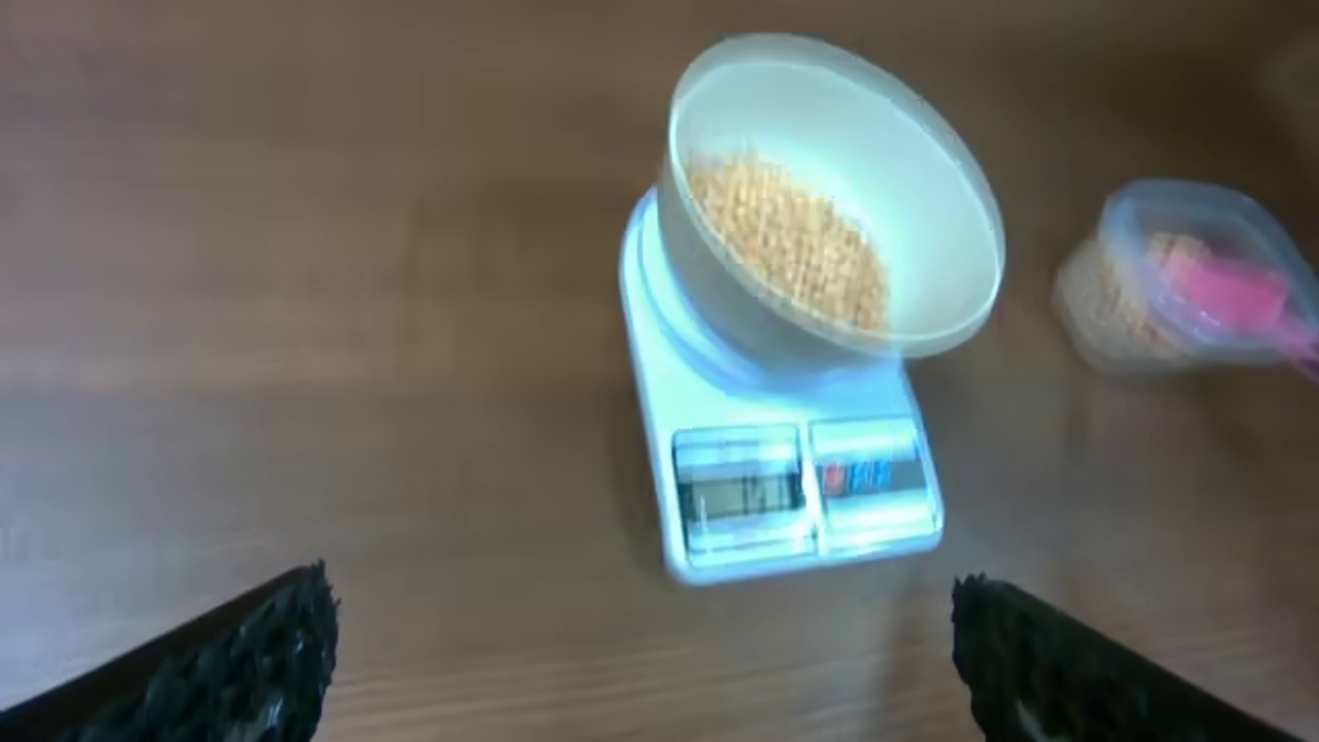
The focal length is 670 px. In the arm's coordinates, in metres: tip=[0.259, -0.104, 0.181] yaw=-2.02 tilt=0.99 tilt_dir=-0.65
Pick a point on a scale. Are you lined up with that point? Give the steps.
Scale: at (804, 495)
Spot straight below the gripper: (510, 687)
Offset right in the image ≈ 0.126 m
Offset up in the image ≈ 0.086 m
Image right, in the arm's axes = (cos(yaw), sin(yaw)) = (cos(-2.02), sin(-2.02)) = (-0.434, -0.901)
Image up, in the arm's axes = (-sin(yaw), cos(yaw)) = (0.901, -0.434)
Move = offset right × image right + offset up × image up = 0.126 × (-0.434, -0.901) + 0.086 × (0.901, -0.434) = (0.023, -0.151) m
New position = tip + move = (0.259, -0.104) + (0.023, -0.151) = (0.282, -0.255) m
Length of the move = √(0.023² + (-0.151)²) = 0.153 m
Lined up (within 0.02 m)? 0.153 ≥ 0.02, so no
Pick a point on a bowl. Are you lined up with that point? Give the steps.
Bowl: at (938, 248)
Spot straight below the gripper: (510, 687)
Offset right in the image ≈ 0.183 m
Offset up in the image ≈ 0.205 m
Image right, in the arm's axes = (cos(yaw), sin(yaw)) = (cos(-2.02), sin(-2.02)) = (-0.434, -0.901)
Image up, in the arm's axes = (-sin(yaw), cos(yaw)) = (0.901, -0.434)
Move = offset right × image right + offset up × image up = 0.183 × (-0.434, -0.901) + 0.205 × (0.901, -0.434) = (0.105, -0.254) m
New position = tip + move = (0.259, -0.104) + (0.105, -0.254) = (0.364, -0.358) m
Length of the move = √(0.105² + (-0.254)²) = 0.275 m
Lined up (within 0.02 m)? 0.275 ≥ 0.02, so no
